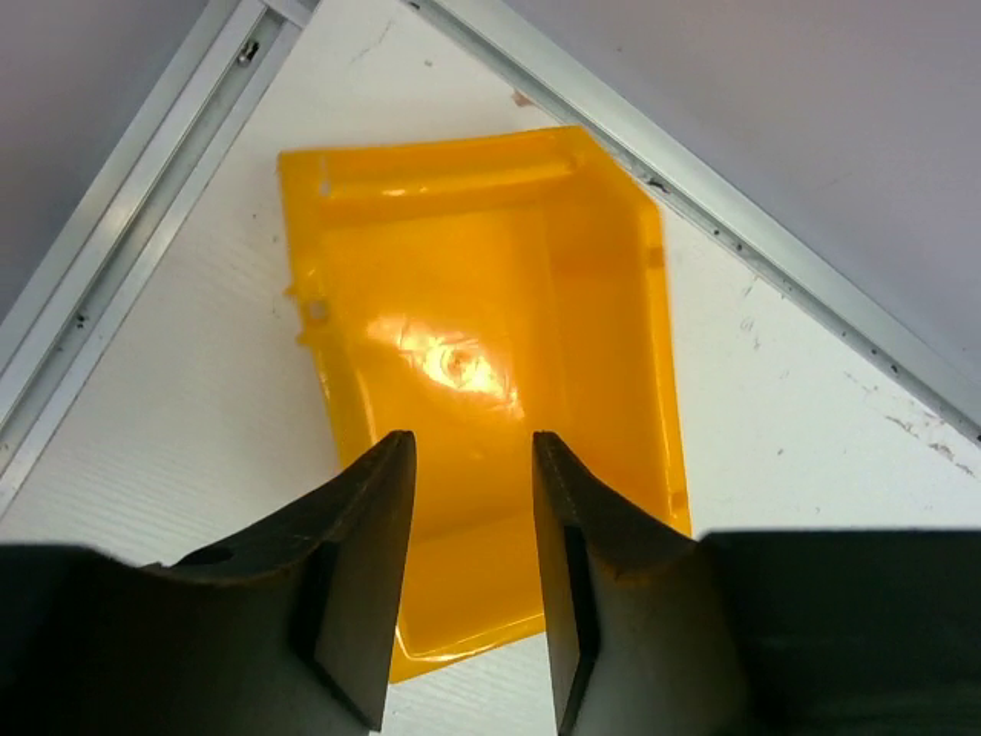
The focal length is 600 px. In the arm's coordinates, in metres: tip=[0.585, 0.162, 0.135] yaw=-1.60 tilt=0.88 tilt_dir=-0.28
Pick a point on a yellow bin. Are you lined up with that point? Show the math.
Yellow bin: at (479, 279)
Spot straight below the gripper: (400, 427)
Offset right in the picture ≈ 0.032 m
Offset up in the picture ≈ 0.065 m
Picture right, in the arm's axes = (cos(yaw), sin(yaw)) = (cos(-1.60), sin(-1.60)) = (-0.029, -1.000)
Picture up, in the arm's axes = (-sin(yaw), cos(yaw)) = (1.000, -0.029)
Move = offset right * picture right + offset up * picture up = 0.032 * (-0.029, -1.000) + 0.065 * (1.000, -0.029) = (0.064, -0.034) m
Target = tip + move = (0.585, 0.162) + (0.064, -0.034) = (0.649, 0.128) m
Length of the move = sqrt(0.064^2 + (-0.034)^2) = 0.072 m
Lined up (within 0.02 m)? 0.072 >= 0.02, so no
